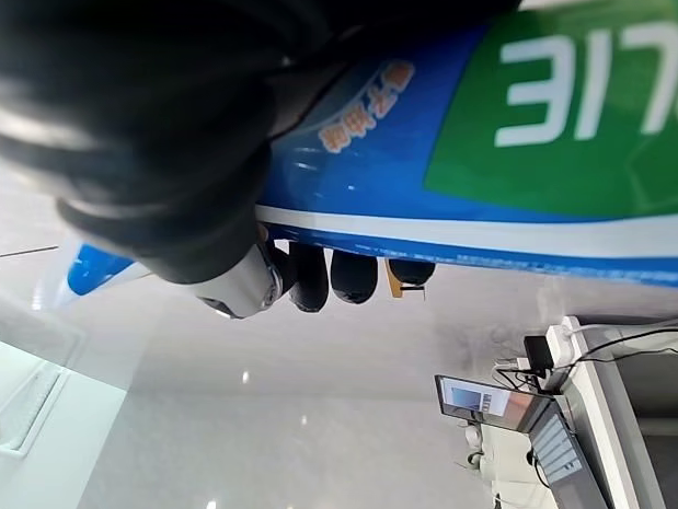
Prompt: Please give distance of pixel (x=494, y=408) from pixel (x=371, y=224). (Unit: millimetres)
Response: 1077

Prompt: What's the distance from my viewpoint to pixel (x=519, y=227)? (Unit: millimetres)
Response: 74

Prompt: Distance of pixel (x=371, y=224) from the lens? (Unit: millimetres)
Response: 91

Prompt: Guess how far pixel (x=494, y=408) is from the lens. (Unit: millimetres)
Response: 974

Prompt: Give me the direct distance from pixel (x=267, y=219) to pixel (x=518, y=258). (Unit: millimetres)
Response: 70

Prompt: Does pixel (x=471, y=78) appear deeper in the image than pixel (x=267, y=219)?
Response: Nope

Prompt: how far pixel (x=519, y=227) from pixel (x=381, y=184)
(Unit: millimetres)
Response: 31

